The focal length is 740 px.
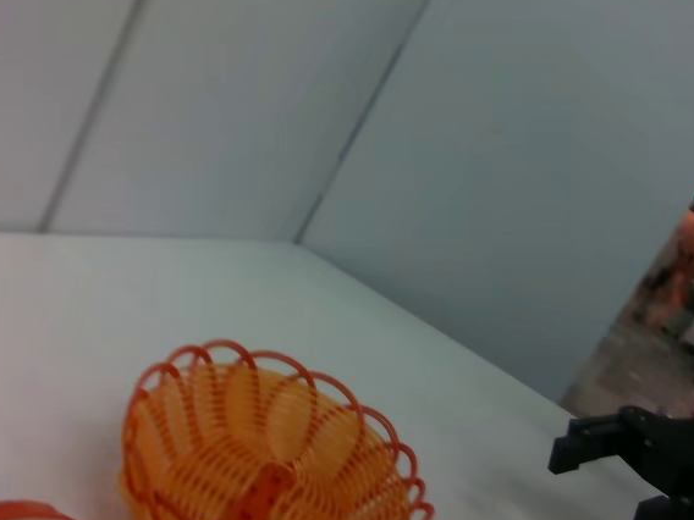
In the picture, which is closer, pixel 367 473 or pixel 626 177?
pixel 367 473

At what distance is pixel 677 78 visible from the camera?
2.605 feet

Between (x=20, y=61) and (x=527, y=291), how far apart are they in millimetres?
599

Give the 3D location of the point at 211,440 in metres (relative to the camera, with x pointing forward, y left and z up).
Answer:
(0.346, 0.063, -0.084)

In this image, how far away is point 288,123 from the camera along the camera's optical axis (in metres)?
0.721

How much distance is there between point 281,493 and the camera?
1.102ft

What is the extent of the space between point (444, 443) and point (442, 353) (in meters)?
0.222

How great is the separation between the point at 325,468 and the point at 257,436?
1.47 inches

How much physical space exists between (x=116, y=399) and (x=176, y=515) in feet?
0.464

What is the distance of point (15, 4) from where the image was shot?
41.4 centimetres

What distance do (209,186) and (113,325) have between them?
9.63 inches

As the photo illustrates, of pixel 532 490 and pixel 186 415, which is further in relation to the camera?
pixel 532 490

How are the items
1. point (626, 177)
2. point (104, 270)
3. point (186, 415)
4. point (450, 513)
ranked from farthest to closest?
point (626, 177) → point (104, 270) → point (450, 513) → point (186, 415)

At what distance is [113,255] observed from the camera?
555 millimetres

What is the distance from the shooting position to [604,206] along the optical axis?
82.9 cm

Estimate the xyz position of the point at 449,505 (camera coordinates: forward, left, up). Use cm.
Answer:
(44.4, -6.0, -14.6)

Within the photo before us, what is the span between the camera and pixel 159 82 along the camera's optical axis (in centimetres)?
54.0

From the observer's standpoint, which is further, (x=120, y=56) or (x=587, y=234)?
(x=587, y=234)

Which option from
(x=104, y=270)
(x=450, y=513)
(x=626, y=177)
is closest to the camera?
(x=450, y=513)

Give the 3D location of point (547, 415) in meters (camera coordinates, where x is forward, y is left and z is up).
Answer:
(0.725, -0.193, -0.150)

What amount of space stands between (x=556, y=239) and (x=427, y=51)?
0.834ft

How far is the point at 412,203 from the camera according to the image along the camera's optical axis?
33.82 inches

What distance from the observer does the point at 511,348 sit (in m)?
0.872
